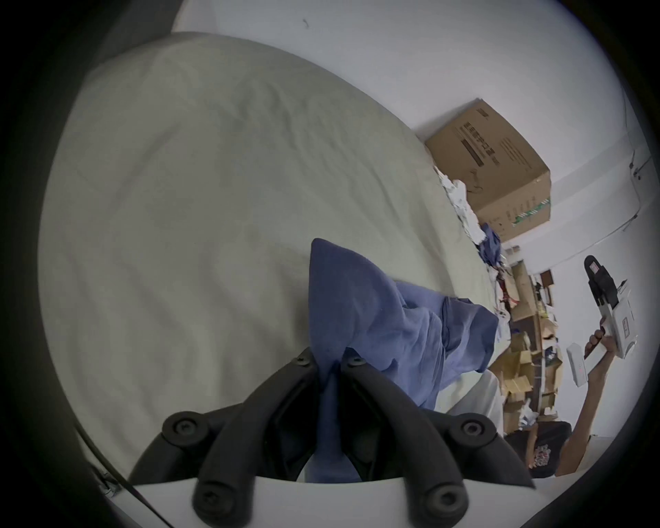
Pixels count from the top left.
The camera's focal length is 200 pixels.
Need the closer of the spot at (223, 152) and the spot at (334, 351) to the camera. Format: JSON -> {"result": "spot at (334, 351)"}
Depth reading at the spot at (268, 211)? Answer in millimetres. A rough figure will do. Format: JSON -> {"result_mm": 187}
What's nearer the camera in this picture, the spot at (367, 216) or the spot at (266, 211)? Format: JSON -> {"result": "spot at (266, 211)"}
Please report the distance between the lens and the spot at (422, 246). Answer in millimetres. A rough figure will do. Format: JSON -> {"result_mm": 352}
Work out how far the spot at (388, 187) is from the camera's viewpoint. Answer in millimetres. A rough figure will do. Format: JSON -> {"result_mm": 357}
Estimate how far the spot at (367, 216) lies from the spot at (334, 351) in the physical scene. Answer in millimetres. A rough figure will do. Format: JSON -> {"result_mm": 220}
